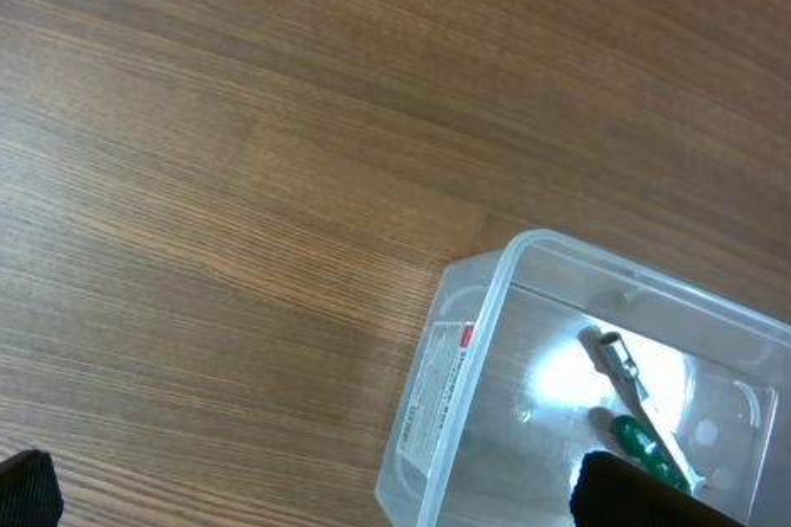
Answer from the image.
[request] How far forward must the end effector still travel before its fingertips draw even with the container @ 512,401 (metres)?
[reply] 0.226 metres
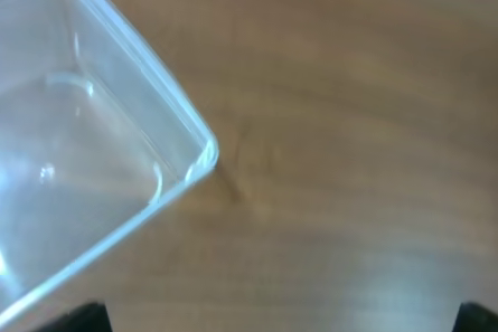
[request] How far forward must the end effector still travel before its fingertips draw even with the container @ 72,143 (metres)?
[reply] 0.234 metres
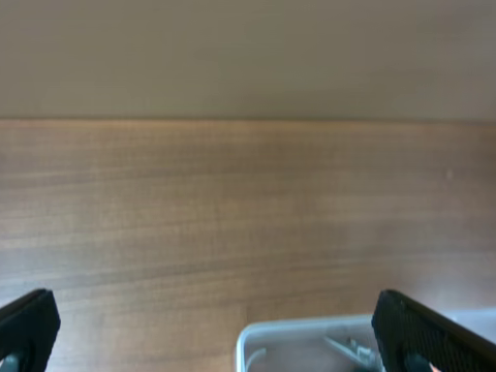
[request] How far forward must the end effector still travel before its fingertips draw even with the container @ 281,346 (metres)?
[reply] 0.194 metres
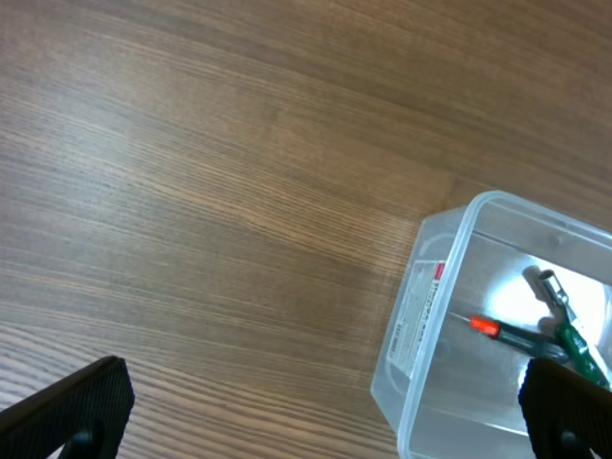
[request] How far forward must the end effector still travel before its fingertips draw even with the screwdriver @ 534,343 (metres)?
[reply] 0.219 metres
